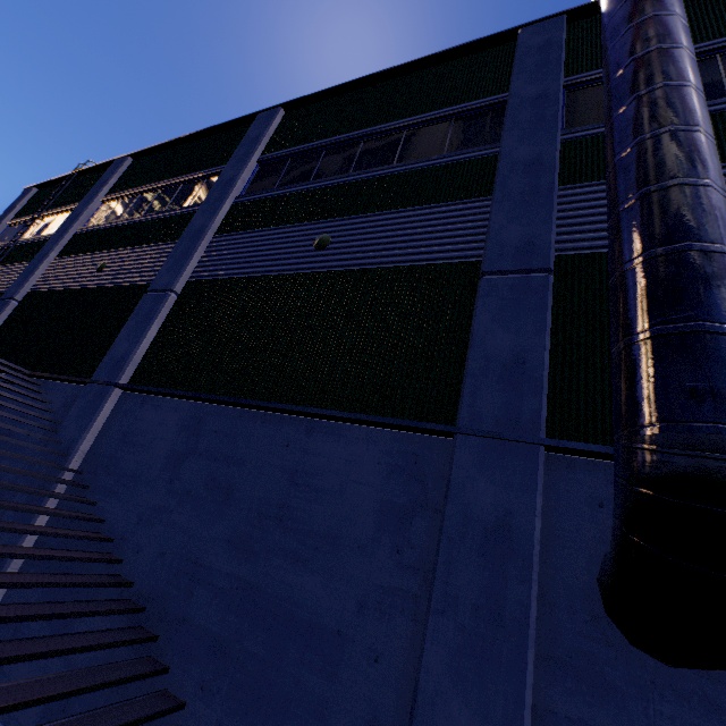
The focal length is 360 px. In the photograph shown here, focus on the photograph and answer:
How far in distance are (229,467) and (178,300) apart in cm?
488

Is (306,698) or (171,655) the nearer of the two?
(306,698)

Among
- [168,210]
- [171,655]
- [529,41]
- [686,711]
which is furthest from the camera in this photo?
[168,210]

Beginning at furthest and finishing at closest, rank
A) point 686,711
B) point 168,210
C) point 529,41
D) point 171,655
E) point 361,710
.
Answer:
point 168,210, point 529,41, point 171,655, point 361,710, point 686,711

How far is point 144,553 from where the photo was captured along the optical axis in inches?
217

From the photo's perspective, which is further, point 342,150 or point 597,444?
point 342,150

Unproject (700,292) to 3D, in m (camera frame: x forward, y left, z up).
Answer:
(2.91, -2.71, 0.57)

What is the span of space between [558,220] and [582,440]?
3.55 metres

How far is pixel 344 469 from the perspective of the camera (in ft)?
16.3

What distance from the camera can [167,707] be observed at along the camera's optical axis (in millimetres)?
4086

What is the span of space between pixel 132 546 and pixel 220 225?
25.2 ft

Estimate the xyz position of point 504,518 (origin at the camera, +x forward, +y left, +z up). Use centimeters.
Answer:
(381, -148, -164)

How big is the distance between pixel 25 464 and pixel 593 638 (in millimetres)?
10251

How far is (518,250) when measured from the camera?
5.43 meters

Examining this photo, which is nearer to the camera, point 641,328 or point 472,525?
point 641,328

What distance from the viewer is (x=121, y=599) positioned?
16.7 ft

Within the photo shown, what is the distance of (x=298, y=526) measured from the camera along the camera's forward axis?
15.8 ft

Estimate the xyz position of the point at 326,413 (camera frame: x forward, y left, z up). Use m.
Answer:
(5.21, 0.53, -0.72)

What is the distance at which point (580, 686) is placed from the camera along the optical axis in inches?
125

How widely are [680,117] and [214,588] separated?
7.81 metres

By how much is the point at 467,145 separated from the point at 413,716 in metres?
9.10

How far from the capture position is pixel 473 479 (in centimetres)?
411

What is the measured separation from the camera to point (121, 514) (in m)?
6.04
